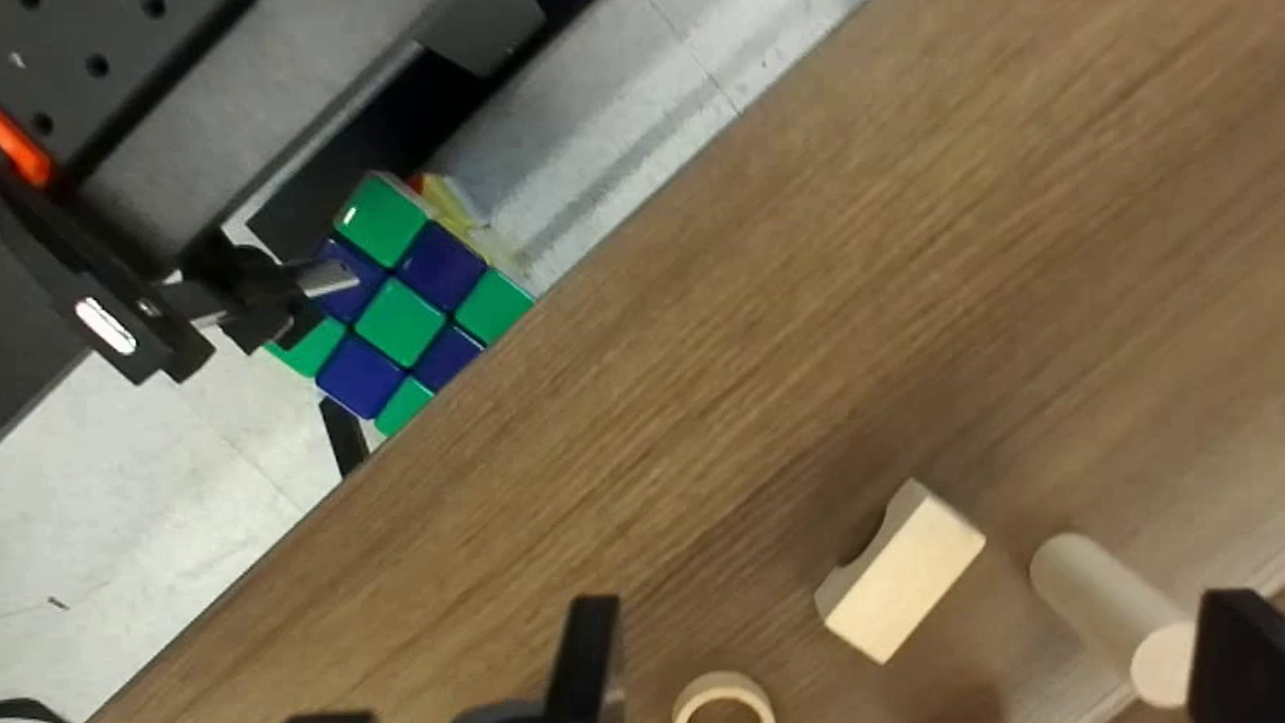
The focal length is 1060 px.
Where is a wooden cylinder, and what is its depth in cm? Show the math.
Pixel: (1132, 625)
Endpoints: (1089, 649), (1151, 584)
Apparent span = √((1151 − 1089)² + (649 − 584)²) = 90 px
True span ≈ 3.2 cm
Distance = focal length × true span ÷ apparent span = 1060 × 3.2 ÷ 90 = 37.7 cm
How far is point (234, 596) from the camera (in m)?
0.402
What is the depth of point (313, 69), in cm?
33.0
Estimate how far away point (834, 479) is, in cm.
40.4
